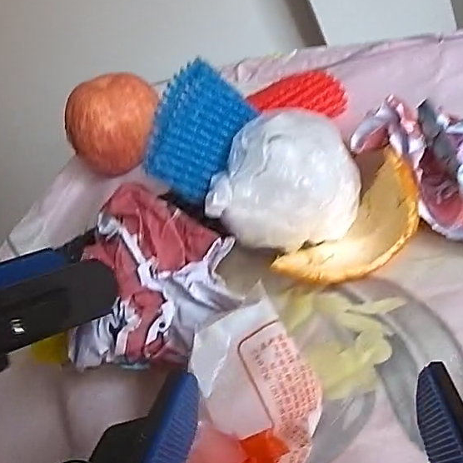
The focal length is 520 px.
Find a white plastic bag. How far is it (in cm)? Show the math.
Position in the image: (292, 183)
Endpoints: (258, 248), (326, 118)
Size in pixels = √((326 − 258)² + (248 − 118)²) = 147 px
Real size ≈ 6.2 cm
Depth = focal length × real size ÷ size in pixels = 520 × 6.2 ÷ 147 = 21.9 cm
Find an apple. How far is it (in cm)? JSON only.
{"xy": [109, 133], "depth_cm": 35.3}
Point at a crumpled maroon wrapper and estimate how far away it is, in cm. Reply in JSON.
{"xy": [155, 271], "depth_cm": 19.3}
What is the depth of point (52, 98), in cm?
104.6
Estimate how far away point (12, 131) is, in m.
1.07
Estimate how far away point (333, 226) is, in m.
0.22
